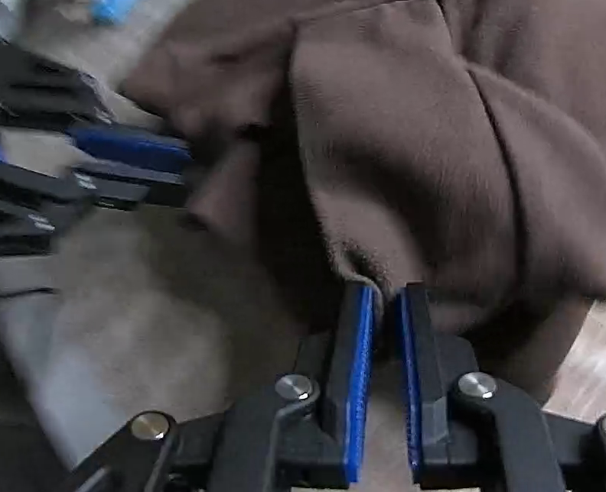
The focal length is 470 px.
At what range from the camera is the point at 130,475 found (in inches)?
2.35

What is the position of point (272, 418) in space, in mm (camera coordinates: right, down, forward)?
(-5, 27, 72)

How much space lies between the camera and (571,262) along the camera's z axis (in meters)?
0.127

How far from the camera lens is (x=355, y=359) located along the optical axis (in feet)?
0.283

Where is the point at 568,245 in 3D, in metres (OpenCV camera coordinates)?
(0.079, 0.002, 0.127)

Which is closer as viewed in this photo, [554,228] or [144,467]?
[144,467]

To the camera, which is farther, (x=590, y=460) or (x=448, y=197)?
(x=448, y=197)

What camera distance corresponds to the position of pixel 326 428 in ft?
0.237

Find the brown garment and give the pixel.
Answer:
(461, 92)

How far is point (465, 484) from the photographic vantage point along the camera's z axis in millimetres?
64

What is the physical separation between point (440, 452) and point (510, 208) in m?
0.089

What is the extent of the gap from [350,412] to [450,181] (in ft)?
0.274

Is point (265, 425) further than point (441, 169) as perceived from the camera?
No

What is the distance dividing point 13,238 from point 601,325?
256 millimetres

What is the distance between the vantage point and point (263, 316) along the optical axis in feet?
0.786

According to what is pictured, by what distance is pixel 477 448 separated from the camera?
6.5 centimetres

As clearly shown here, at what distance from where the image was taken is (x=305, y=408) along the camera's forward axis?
0.247 ft

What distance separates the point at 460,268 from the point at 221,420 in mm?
93
